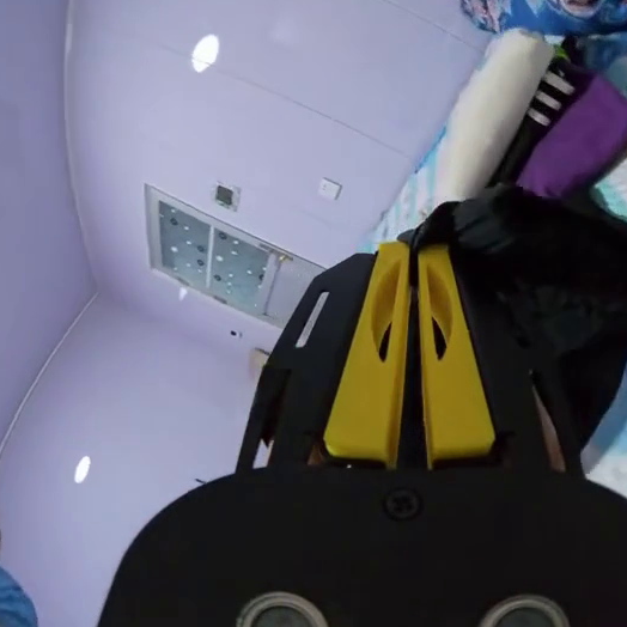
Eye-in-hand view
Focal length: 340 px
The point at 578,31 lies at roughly 0.9 ft from the camera.
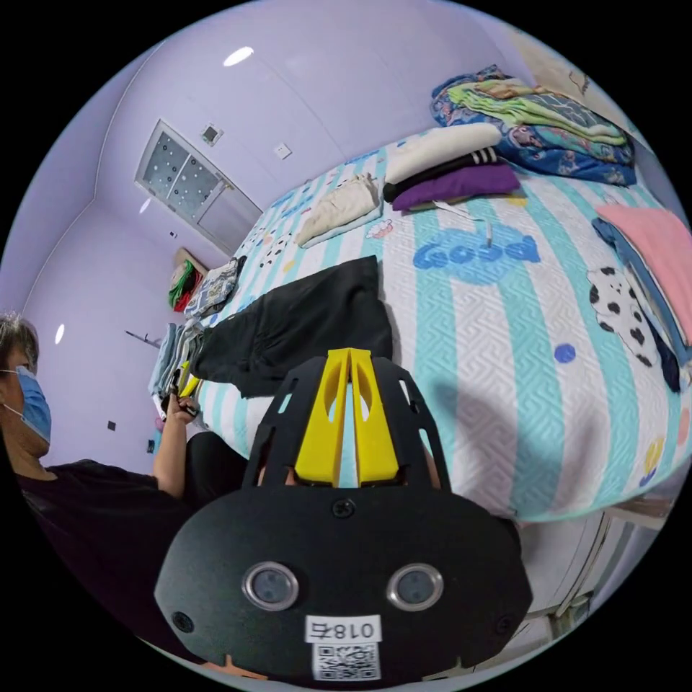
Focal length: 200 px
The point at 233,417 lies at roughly 1.5 ft from the camera.
